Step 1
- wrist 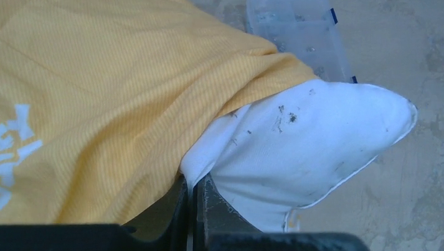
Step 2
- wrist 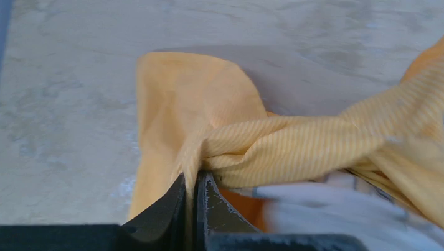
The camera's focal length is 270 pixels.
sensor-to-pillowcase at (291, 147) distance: 156mm
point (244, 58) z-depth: 295mm
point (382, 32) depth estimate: 278mm
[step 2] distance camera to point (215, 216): 83mm
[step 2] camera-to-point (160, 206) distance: 92mm
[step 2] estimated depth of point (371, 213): 185mm
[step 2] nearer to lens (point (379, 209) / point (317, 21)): point (379, 209)
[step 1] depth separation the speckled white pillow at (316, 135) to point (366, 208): 243mm
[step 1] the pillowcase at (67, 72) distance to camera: 198mm
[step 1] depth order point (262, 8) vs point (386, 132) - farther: point (262, 8)
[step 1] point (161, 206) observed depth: 93mm
